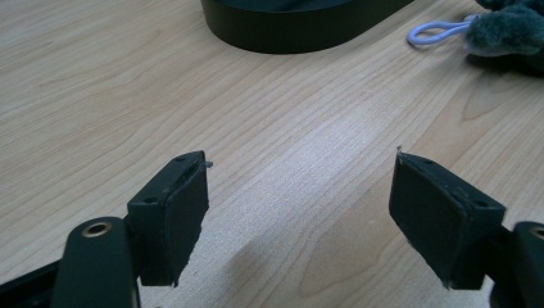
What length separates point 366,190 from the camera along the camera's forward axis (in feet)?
0.436

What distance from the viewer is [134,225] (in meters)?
0.069

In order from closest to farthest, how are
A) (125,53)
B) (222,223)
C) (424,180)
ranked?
(424,180) < (222,223) < (125,53)

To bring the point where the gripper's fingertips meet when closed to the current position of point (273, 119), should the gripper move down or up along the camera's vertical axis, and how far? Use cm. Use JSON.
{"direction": "up", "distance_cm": 2.8}

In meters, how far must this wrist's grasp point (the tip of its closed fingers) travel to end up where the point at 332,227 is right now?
0.032

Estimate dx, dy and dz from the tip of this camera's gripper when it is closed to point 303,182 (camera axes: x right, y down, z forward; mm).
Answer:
(6, 7, 25)

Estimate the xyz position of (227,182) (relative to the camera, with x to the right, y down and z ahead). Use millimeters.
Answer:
(-23, 15, 142)

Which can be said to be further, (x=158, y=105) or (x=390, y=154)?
(x=158, y=105)

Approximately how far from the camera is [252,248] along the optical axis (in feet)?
0.399

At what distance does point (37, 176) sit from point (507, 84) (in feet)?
0.908

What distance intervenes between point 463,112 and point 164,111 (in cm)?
17.7

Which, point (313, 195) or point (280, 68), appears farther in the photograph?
point (280, 68)

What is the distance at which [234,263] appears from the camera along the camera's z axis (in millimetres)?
118

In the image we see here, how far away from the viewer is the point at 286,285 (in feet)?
0.367

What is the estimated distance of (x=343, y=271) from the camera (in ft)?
0.371

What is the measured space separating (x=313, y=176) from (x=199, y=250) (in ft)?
0.210

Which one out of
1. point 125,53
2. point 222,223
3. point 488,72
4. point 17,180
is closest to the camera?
point 222,223

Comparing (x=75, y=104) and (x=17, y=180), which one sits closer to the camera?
(x=17, y=180)

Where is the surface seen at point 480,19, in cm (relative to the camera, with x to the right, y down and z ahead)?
(10.7, -6.9, 14.2)

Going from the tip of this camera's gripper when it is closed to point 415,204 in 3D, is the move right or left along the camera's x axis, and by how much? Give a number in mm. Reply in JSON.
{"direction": "right", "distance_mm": 33}

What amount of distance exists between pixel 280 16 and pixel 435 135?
0.388ft

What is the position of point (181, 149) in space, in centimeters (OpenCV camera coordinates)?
(-5.1, -0.3, 15.6)

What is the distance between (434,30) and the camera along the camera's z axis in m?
0.203

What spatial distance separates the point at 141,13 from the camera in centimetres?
25.3

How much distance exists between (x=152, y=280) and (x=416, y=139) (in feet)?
0.454

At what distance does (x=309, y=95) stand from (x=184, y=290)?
12.5 centimetres

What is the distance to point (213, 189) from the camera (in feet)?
0.460
